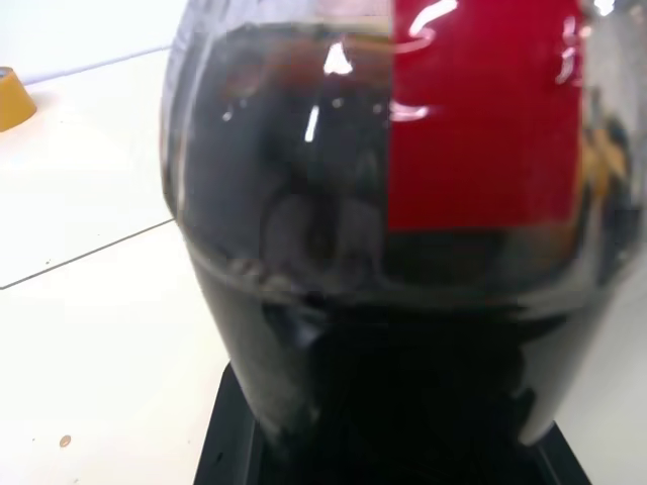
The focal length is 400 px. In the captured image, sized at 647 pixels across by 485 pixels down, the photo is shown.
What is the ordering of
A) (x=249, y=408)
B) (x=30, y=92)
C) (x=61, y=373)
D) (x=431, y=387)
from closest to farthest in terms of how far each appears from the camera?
1. (x=249, y=408)
2. (x=431, y=387)
3. (x=61, y=373)
4. (x=30, y=92)

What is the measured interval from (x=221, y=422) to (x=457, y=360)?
0.179ft

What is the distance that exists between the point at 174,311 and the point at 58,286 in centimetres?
7.7

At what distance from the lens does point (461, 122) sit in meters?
0.117

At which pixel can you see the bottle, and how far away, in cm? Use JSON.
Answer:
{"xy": [405, 232], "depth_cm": 10.5}

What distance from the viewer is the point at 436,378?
87 mm

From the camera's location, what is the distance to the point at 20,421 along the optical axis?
158mm

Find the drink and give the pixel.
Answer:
(272,212)

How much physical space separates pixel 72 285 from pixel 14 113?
303 mm

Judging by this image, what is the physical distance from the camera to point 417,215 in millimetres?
106

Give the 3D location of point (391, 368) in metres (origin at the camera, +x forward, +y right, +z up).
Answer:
(0.089, 0.015, -0.027)

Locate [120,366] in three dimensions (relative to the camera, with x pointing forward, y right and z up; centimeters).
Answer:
(17.4, -9.0, -5.3)

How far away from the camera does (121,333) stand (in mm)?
188

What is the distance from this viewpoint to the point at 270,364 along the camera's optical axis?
0.325 feet

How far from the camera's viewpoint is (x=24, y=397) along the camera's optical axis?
0.546ft

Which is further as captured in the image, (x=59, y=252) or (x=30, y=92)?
(x=30, y=92)

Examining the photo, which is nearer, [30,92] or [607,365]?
[607,365]

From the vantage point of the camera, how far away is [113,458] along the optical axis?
0.144 m

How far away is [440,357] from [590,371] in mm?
100
